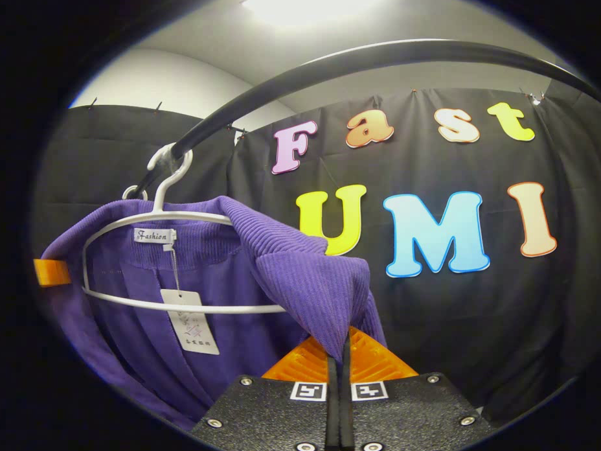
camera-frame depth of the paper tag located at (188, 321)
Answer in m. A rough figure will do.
About 0.17 m from the camera.

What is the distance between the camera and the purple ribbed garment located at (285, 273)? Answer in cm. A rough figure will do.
I'd say 12 cm.

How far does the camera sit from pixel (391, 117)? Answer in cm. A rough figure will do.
The depth is 78 cm.

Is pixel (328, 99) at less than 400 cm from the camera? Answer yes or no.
yes

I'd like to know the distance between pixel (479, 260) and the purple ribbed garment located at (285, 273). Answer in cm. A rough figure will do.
I'd say 66 cm.

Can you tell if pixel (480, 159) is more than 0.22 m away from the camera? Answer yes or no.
yes

